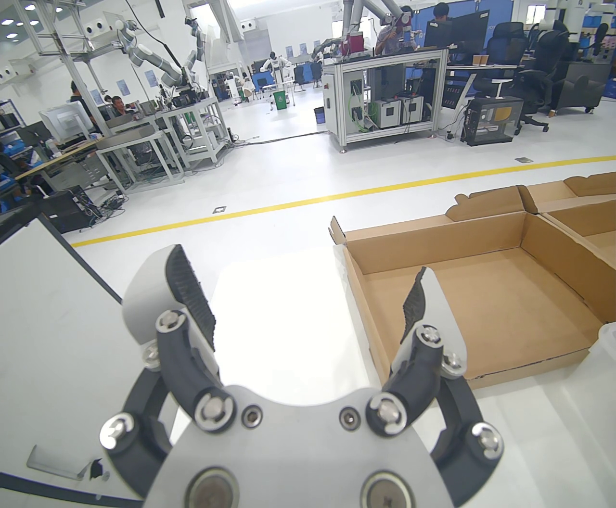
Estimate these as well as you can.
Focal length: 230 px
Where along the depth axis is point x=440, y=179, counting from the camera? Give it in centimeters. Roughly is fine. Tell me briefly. Relative to the camera, point x=440, y=179 sits at a depth of 201 cm.
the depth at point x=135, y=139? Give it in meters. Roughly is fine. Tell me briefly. From the viewpoint of this photo, point x=135, y=139 is 2.99 m away.
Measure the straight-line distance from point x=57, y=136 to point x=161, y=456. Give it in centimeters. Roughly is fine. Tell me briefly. The 3D distance between point x=57, y=136 and point x=161, y=456 comes to 445 cm.
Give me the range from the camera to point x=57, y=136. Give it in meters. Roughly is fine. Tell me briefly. Measured from the camera, point x=57, y=136 is 2.74 m away.
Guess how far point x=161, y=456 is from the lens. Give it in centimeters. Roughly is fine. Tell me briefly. Point x=161, y=456 has a depth from the camera of 6 cm.
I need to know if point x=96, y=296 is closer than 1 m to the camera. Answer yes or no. yes
